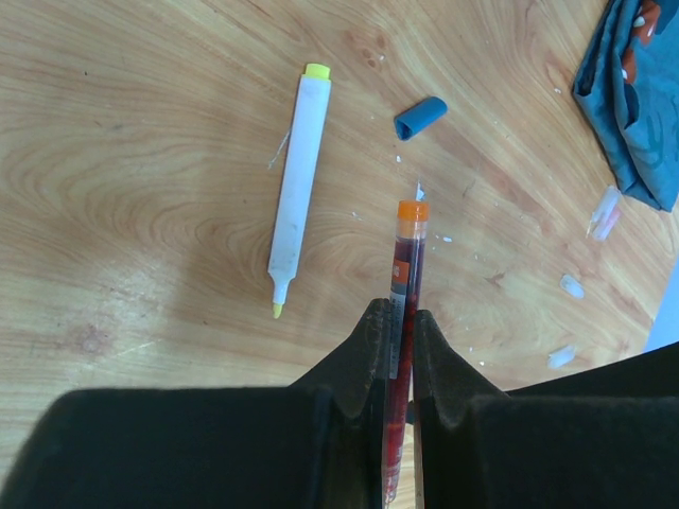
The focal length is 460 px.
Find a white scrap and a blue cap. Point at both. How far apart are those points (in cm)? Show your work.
White scrap: pixel (563, 355), depth: about 48.7 cm
Blue cap: pixel (429, 110), depth: about 24.2 cm
Difference in the image plane: about 23.9 cm
Depth difference = 48.7 - 24.2 = 24.5 cm
Distance = sqrt(difference in the image plane^2 + depth difference^2) = sqrt(23.9^2 + 24.5^2) = 34.2 cm
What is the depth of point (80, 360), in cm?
16.2
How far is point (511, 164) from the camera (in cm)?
32.5
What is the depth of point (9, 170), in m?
0.14
